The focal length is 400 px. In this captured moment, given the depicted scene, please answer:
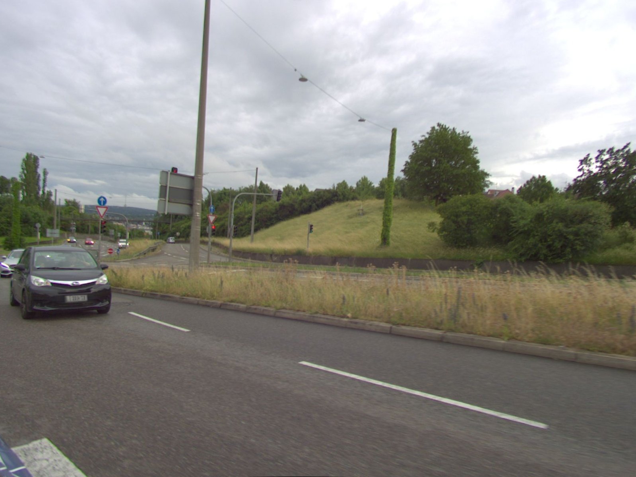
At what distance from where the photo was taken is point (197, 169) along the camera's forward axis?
607 inches

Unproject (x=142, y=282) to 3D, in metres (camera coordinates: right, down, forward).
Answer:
(-6.04, 1.47, 13.39)

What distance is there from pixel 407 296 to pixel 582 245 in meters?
20.6

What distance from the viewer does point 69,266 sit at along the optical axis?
422 inches

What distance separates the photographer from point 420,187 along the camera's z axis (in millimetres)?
53935

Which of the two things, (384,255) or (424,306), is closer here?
(424,306)

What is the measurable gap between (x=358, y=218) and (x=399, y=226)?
31.3ft

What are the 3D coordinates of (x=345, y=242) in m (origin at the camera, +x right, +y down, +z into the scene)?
(2.80, 0.42, 40.72)

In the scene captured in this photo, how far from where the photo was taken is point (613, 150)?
53925mm

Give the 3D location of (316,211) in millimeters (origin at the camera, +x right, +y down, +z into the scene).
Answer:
(-357, -4510, 69151)

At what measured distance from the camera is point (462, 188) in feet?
146

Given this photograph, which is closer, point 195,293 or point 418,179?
point 195,293

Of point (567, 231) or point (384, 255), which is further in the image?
point (384, 255)

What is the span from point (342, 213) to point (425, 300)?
45.5 m

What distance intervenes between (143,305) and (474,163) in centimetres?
4236

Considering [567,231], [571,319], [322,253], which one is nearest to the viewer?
[571,319]

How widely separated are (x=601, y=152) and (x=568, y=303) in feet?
192

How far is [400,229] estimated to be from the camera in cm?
4001

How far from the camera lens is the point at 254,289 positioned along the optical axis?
11505 mm

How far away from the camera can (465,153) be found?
45714 mm

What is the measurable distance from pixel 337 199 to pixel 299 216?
7487 mm

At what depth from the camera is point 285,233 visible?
55.7m

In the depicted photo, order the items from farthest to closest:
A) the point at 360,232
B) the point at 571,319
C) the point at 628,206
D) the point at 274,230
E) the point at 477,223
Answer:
the point at 274,230, the point at 628,206, the point at 360,232, the point at 477,223, the point at 571,319
